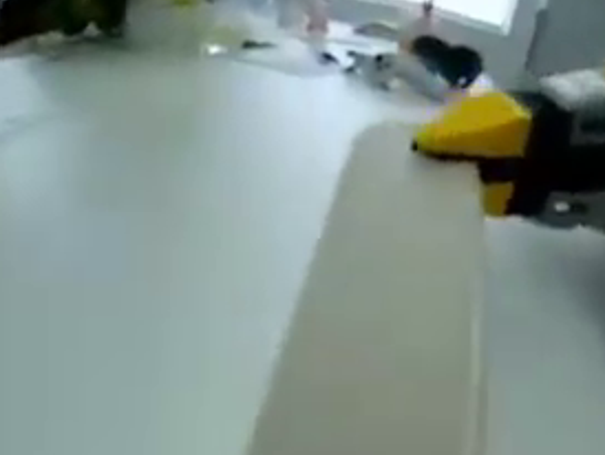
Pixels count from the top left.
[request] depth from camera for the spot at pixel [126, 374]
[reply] The spot at pixel [126, 374] is at a depth of 15.7 centimeters.
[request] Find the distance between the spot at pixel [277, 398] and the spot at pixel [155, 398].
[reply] Between the spot at pixel [277, 398] and the spot at pixel [155, 398], the distance is 6.9 centimeters.
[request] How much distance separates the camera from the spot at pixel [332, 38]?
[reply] The spot at pixel [332, 38] has a depth from the camera of 118.7 centimeters.
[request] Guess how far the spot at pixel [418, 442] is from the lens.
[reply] The range from the camera to the spot at pixel [418, 442] is 9.0 centimeters.
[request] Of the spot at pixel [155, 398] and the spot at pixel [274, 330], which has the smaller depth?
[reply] In this photo, of the spot at pixel [155, 398] and the spot at pixel [274, 330], the one closer to the camera is the spot at pixel [155, 398].
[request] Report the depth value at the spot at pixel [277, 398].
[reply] The depth at the spot at pixel [277, 398] is 10.2 centimeters.
